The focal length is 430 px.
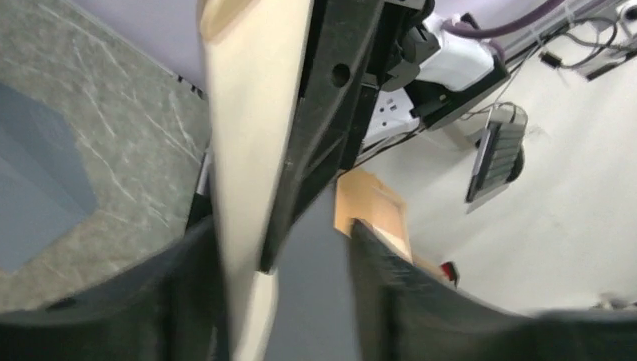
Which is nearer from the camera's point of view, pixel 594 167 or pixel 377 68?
pixel 377 68

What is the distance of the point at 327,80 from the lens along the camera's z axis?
0.169 meters

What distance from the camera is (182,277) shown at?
0.304 feet

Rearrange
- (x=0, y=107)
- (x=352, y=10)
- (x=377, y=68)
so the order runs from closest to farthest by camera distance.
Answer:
(x=352, y=10)
(x=377, y=68)
(x=0, y=107)

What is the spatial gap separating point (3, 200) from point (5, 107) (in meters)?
0.124

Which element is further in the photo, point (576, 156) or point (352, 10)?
point (576, 156)

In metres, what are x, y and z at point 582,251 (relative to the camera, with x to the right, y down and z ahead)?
(0.954, 0.257, 1.586)

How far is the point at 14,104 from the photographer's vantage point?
50.4cm

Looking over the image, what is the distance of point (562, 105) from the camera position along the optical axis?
3.644ft

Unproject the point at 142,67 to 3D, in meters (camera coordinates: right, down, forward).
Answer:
(-0.294, -0.188, 0.706)

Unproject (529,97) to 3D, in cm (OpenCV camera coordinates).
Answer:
(52.7, -20.8, 108.9)

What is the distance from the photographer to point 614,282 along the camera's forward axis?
1.730 m

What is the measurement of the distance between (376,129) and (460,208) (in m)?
0.966

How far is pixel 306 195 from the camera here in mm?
195

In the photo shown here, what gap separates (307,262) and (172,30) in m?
0.476

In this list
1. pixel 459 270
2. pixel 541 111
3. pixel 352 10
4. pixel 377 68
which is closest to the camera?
pixel 352 10

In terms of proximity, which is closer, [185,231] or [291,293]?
[185,231]

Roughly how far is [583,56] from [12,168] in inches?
30.32

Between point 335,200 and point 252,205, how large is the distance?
823 mm

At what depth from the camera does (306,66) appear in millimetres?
169

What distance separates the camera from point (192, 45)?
2.522ft

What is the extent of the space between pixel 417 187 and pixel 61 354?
1.327 m

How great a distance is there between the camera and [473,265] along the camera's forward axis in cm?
167.1
